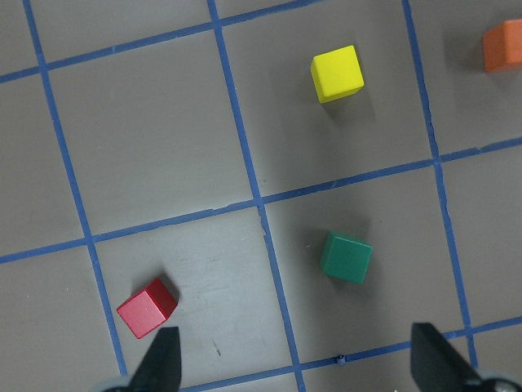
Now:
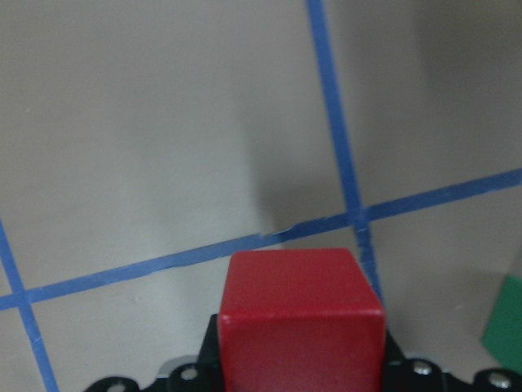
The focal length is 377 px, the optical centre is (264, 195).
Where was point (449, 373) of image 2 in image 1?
on the gripper
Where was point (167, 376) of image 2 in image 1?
on the gripper
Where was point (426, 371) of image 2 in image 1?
on the gripper
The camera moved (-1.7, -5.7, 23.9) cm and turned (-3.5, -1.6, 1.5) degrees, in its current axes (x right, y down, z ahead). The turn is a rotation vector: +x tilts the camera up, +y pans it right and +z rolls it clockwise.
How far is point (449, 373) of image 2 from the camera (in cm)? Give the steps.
Same point in image 1: it moves with the camera, so can't triangulate
Estimated depth ~ 10.3 cm
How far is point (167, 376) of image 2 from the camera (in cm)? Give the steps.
Same point in image 1: it moves with the camera, so can't triangulate
Estimated depth ~ 11.0 cm
